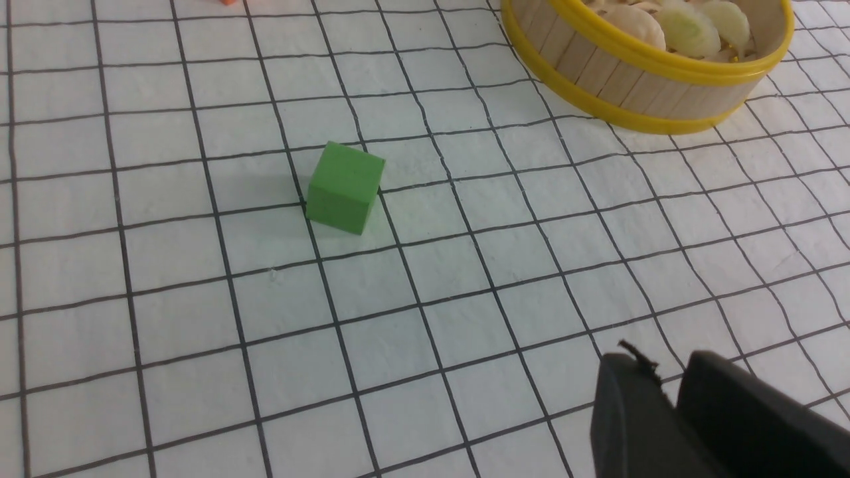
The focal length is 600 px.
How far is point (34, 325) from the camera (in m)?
0.293
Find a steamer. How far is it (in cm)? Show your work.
Location: (637, 85)
Opposite edges: (529, 67), (775, 67)
Span in pixels = 775 - 529 = 246 px
Real span ≈ 17.7 cm
Depth = focal length * real span / span in pixels = 600 * 17.7 / 246 = 43.2 cm
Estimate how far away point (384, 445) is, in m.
0.303
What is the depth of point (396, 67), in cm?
45.4
